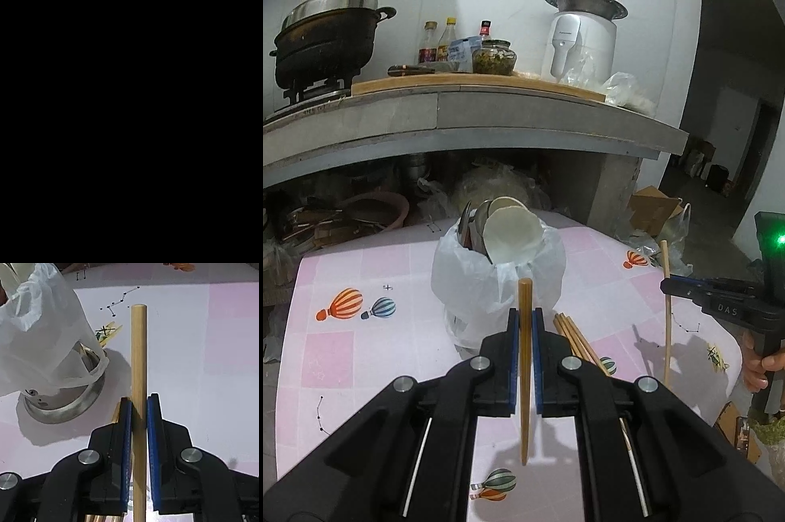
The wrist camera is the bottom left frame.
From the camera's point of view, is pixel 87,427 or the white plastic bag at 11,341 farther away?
pixel 87,427
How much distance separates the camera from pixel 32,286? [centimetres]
19.7 centimetres
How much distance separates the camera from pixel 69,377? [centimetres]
26.5 centimetres
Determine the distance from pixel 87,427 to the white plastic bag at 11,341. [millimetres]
141 millimetres
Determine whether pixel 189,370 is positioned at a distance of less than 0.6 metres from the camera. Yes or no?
yes
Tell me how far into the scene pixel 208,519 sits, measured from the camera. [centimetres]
6.1 centimetres
